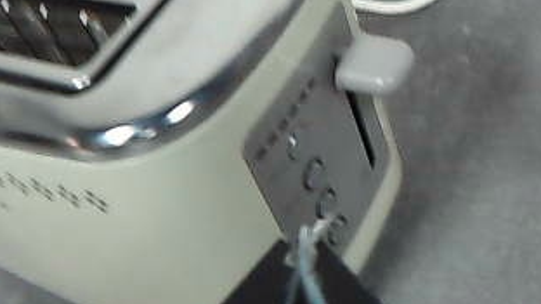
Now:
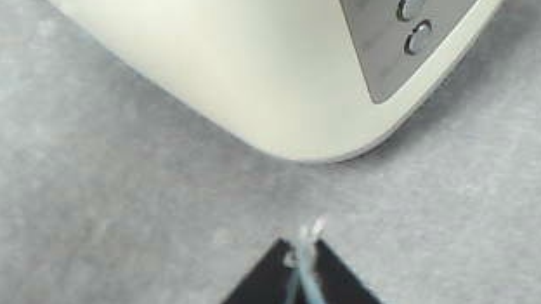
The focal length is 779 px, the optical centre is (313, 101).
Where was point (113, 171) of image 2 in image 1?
out of view
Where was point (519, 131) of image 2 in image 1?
[437, 293]
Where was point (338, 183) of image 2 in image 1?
out of view
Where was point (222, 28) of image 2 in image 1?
[185, 252]
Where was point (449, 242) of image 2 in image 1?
out of view
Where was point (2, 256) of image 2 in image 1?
out of view
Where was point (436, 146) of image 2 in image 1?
out of view
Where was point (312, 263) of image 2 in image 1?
on the gripper
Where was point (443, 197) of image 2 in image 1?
out of view
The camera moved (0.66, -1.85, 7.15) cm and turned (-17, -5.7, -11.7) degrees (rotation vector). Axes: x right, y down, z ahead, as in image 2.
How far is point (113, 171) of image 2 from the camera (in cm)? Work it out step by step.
Same point in image 1: out of view, so can't triangulate
Estimated depth ≈ 36.3 cm
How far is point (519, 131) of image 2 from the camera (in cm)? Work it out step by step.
Same point in image 1: (437, 293)
Lens distortion: small
Without the rotation = (437, 293) rotated by (17, 5.7, 11.7) degrees = (495, 89)
Shift in y = 89 - 131 = -42 px
Pixels from centre = 89 - 101 = -12 px
Depth = (focal length × move down - pixels from centre × move ahead) / shift = (779 × (-1.85) - (-12) × 7.15) / (-42) = (-1441.15 - (-85.8)) / (-42) = -1355.35 / (-42) = 32.3 cm
